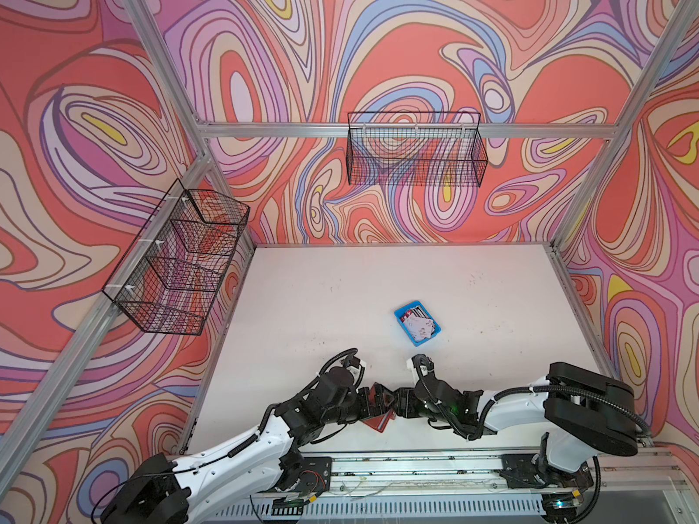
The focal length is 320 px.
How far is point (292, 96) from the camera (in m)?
0.881
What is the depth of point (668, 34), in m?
0.758
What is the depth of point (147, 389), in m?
0.738
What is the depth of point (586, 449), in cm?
53.7
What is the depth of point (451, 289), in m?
1.108
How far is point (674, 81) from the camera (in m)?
0.772
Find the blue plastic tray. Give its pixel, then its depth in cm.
(399, 314), 100.7 cm
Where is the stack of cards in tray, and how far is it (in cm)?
(416, 314), 99.2 cm
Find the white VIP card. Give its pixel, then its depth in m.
(421, 328), 0.955 m
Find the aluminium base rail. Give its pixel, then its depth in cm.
(380, 487), 73.4 cm
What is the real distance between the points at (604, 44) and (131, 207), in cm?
118.4
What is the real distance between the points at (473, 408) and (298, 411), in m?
0.345
